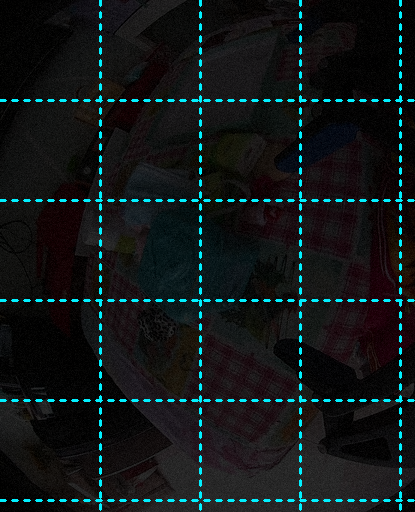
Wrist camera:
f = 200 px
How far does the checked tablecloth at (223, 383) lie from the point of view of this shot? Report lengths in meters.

0.196 m

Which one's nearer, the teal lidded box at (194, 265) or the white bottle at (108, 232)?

The teal lidded box

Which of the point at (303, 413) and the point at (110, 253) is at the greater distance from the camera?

The point at (110, 253)

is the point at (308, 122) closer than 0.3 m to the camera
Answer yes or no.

Yes

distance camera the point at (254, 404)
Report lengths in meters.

0.172 m

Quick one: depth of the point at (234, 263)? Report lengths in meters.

0.155 m

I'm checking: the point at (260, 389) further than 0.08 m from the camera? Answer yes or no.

Yes

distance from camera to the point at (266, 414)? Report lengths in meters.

0.160 m

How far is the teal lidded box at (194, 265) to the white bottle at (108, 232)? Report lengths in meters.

0.183 m

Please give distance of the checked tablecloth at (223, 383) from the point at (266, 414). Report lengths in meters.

0.064 m

